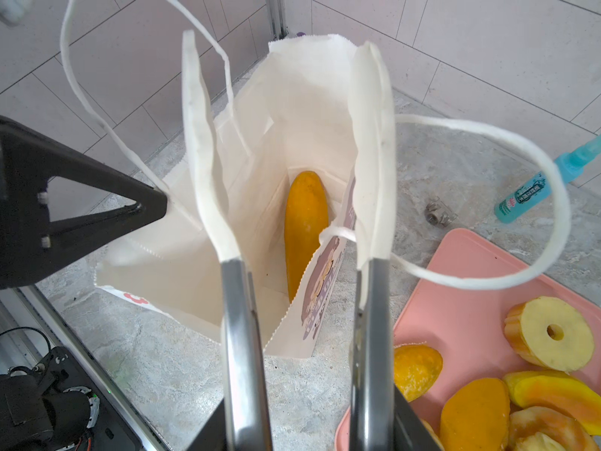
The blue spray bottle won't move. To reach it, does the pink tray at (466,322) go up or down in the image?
up
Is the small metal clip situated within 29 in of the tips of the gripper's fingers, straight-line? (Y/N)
Y.
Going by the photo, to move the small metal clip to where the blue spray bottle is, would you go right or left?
right
